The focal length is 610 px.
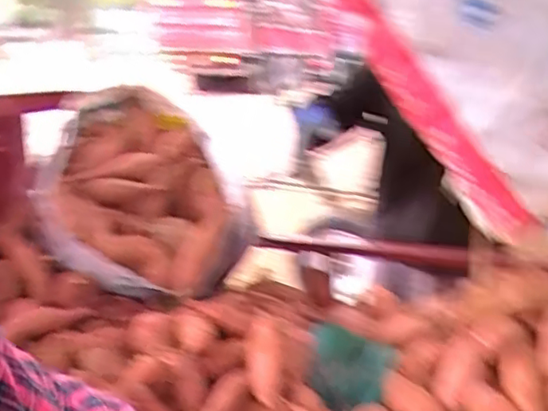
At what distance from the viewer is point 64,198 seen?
934mm

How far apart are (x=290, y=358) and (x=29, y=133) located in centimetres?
61.9

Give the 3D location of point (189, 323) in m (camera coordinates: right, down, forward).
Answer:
(-0.114, 0.161, 0.830)

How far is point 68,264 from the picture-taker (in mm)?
936

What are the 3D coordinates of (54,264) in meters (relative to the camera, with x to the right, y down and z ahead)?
(-0.336, 0.091, 0.946)

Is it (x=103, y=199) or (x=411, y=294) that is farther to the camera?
(x=411, y=294)

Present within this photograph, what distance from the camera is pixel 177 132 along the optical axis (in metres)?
1.06

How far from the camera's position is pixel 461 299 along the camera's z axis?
0.94 metres

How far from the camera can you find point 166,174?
103.8 cm

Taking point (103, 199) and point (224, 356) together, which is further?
point (103, 199)

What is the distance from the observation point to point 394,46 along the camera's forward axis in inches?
28.17

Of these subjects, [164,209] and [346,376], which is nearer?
[346,376]

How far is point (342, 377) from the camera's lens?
807 millimetres

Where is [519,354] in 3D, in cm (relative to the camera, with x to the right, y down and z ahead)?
(33.1, 20.2, 80.4)

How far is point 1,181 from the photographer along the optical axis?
1.08m

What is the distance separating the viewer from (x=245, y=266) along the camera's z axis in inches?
52.40

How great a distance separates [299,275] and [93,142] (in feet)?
1.69

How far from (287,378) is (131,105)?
589 mm

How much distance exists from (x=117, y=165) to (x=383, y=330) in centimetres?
52.8

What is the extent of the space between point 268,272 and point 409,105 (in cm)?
65.8

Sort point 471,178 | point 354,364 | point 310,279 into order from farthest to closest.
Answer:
point 310,279 > point 354,364 > point 471,178

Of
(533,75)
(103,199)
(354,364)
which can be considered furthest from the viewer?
(103,199)

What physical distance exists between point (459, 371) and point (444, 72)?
0.40 m
